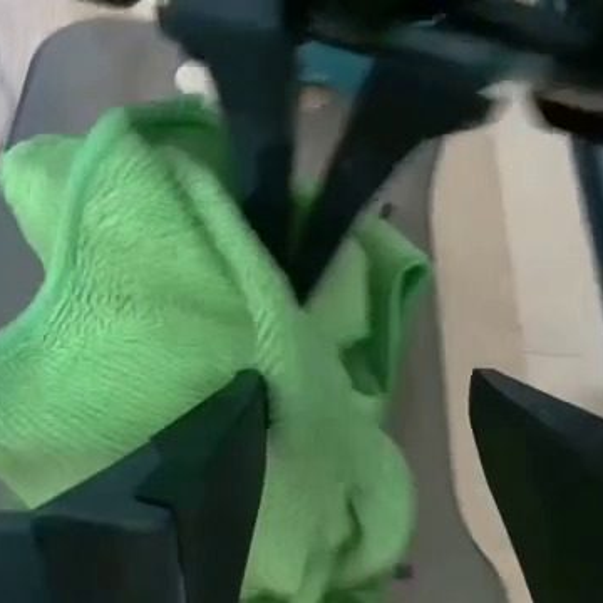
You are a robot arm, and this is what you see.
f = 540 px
The fingertips would draw even with the green towel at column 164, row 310 after a forward move of 1.9 cm.
The lateral move that lines the hand up with the green towel is 4.4 cm to the left.
In the tool frame, the up-or-down offset from the tool line to the green towel is 1.3 cm up.
